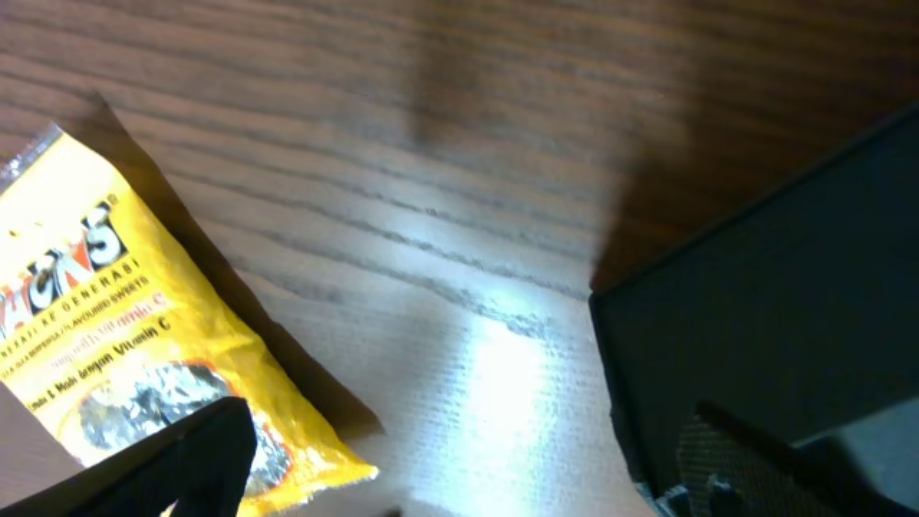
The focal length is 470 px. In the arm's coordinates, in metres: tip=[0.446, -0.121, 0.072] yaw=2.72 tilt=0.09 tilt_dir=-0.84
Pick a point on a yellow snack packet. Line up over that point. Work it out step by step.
Yellow snack packet: pixel (129, 346)
Going straight down, the gripper lands at: (479, 264)
Error right in the image ≈ -0.126 m
Error up in the image ≈ -0.030 m
Image right, in the arm's axes = (cos(yaw), sin(yaw)) = (cos(2.72), sin(2.72)) = (-0.912, 0.409)
Image up, in the arm's axes = (-sin(yaw), cos(yaw)) = (-0.409, -0.912)
Move = error right * image right + error up * image up = -0.126 * (-0.912, 0.409) + (-0.030) * (-0.409, -0.912) = (0.127, -0.024) m
Goal = tip + move = (0.446, -0.121) + (0.127, -0.024) = (0.573, -0.145) m
Length of the move = sqrt(0.127^2 + (-0.024)^2) = 0.129 m
Lined up to begin with (within 0.02 m)? 0.129 >= 0.02, so no
